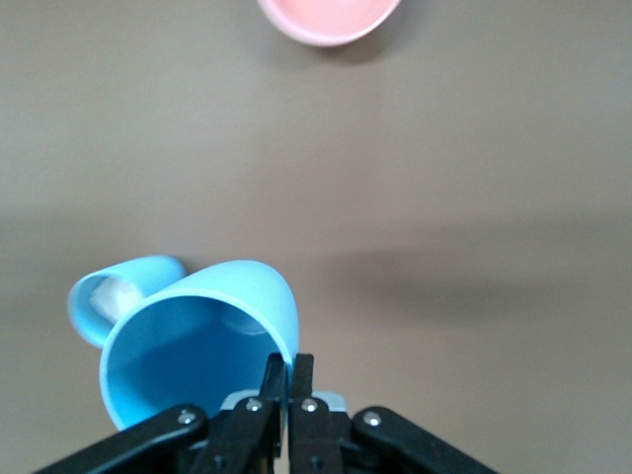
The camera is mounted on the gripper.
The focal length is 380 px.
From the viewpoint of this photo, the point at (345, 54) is 38.2 centimetres away.
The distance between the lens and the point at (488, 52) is 36.8 centimetres.
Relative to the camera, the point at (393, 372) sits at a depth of 45.5 centimetres.
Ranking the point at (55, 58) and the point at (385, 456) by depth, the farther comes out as the point at (55, 58).
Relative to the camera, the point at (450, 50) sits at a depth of 37.1 centimetres.
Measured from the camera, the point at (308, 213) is 42.3 centimetres away.
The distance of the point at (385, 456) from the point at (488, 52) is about 38.8 centimetres.
